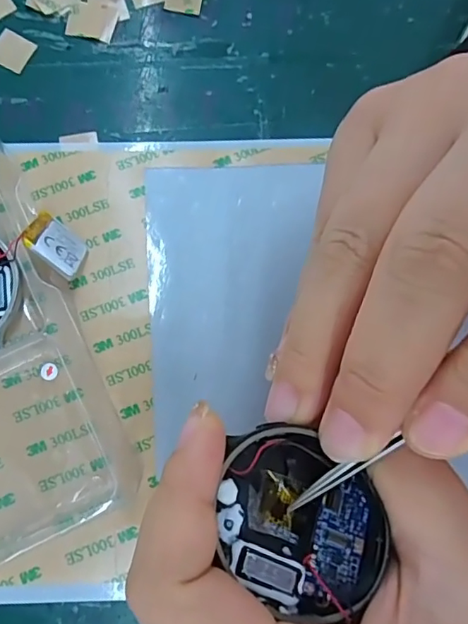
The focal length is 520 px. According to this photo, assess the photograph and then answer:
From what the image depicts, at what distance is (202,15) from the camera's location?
22.7cm

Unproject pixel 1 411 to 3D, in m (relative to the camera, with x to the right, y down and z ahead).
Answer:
(-0.084, 0.036, 0.173)

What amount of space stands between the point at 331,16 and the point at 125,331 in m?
0.162

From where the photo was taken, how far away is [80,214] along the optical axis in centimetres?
19.6

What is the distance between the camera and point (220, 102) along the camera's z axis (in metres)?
0.221

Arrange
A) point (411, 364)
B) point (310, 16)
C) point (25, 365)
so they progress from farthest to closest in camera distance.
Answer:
point (310, 16)
point (25, 365)
point (411, 364)

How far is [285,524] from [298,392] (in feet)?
0.107

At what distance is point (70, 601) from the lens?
165mm

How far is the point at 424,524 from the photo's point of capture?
4.97 inches

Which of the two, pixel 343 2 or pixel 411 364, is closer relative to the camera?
pixel 411 364

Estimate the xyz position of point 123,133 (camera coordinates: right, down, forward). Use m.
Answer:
(-0.046, -0.071, 0.207)

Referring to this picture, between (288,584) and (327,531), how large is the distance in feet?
0.052

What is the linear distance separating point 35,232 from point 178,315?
60 mm

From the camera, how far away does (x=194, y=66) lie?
0.726ft

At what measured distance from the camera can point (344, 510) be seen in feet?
0.438

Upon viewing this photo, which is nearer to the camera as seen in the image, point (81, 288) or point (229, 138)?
point (81, 288)

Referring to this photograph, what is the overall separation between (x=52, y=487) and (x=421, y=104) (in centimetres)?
15.6

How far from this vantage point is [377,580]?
0.127 metres

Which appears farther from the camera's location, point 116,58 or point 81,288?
point 116,58

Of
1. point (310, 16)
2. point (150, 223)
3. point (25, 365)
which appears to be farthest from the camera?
point (310, 16)

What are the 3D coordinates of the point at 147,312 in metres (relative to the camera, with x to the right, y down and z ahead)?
(-0.034, 0.001, 0.193)

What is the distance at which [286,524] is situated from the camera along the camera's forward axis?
13.1cm

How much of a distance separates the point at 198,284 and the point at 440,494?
0.346 ft
